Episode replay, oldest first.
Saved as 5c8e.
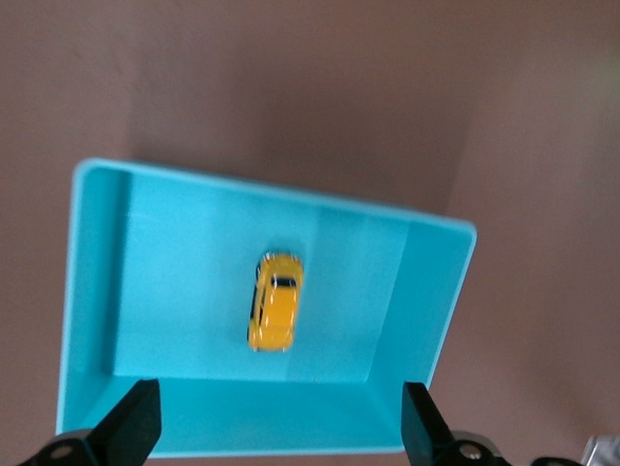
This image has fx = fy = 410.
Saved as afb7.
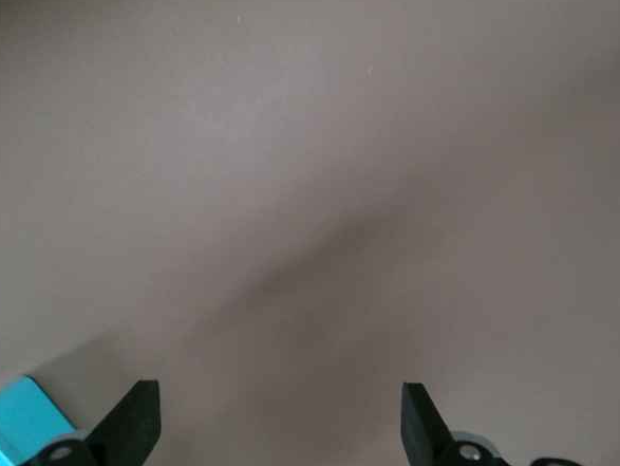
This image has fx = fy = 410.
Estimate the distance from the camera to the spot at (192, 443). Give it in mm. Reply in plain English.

The depth is 545 mm.

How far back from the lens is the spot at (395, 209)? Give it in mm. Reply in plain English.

I'd estimate 504 mm.

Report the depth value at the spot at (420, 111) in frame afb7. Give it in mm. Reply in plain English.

I'd estimate 479 mm.

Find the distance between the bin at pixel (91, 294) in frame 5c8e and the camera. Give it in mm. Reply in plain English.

That's 318 mm.

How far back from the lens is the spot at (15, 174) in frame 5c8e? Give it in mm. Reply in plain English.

It's 337 mm away.

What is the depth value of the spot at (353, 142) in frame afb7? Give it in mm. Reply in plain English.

Approximately 482 mm.

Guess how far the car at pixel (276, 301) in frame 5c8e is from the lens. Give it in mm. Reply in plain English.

About 389 mm.

